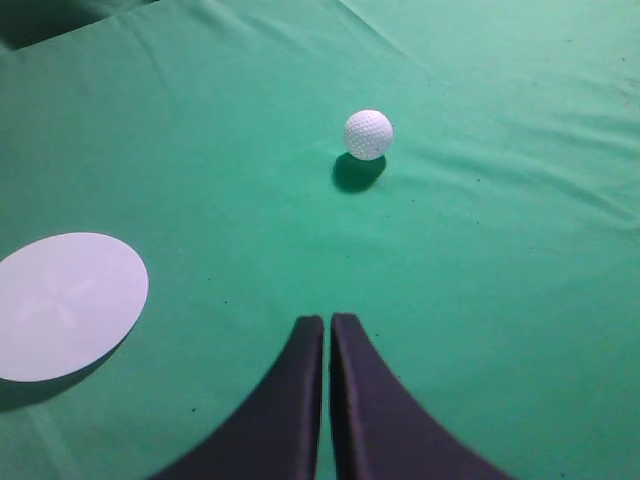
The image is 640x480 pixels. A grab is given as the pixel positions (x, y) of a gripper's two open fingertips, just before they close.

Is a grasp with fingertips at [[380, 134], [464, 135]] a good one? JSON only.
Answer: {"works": false, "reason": "finger_hits_object"}

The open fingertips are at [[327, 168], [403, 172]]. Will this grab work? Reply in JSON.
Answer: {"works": false, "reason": "slips"}

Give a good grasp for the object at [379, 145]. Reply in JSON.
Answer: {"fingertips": [[323, 146], [417, 152]]}

